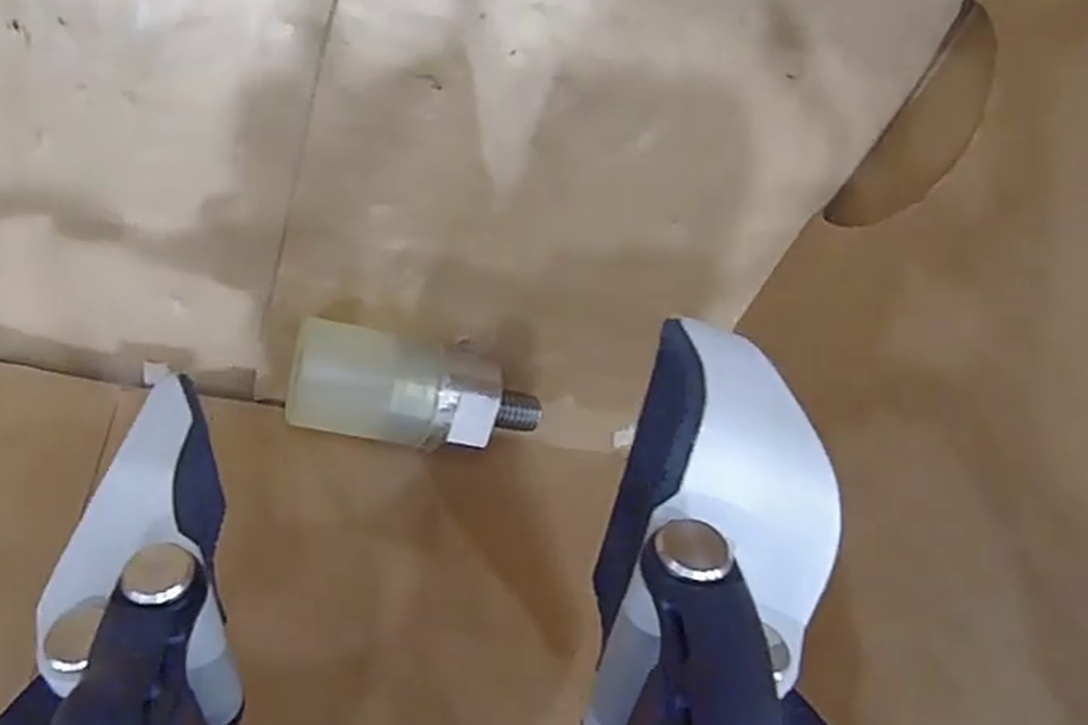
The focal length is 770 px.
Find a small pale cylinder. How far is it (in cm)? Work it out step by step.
Pixel: (373, 392)
Edges: (291, 368), (538, 420)
Apparent size = √((538 − 291)² + (420 − 368)²) = 252 px
Real size ≈ 6.1 cm
Distance from the camera = focal length × real size / apparent size = 770 × 6.1 / 252 = 18.6 cm
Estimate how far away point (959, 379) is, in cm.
12.7
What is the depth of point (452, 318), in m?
0.175
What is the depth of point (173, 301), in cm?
16.7
